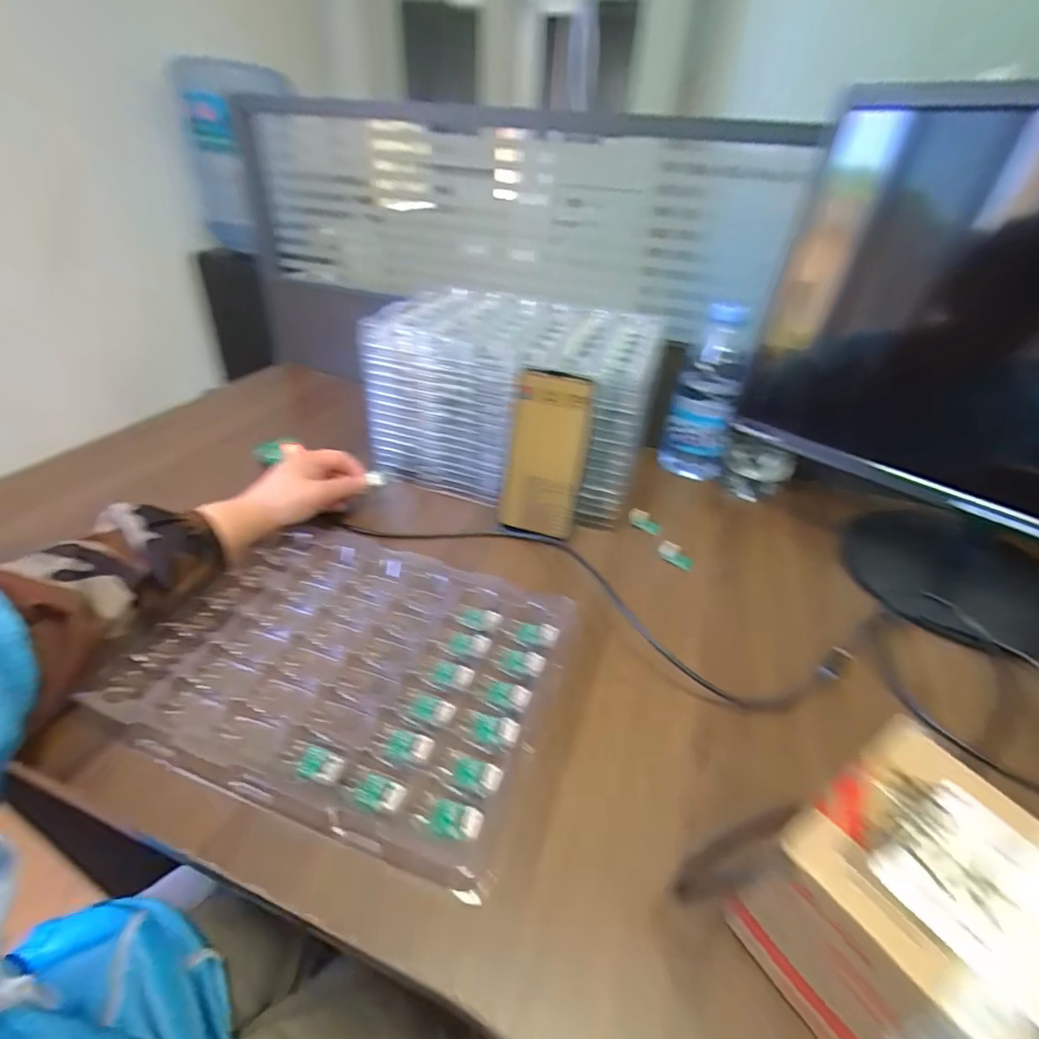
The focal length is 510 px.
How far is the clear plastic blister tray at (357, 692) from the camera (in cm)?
36.3
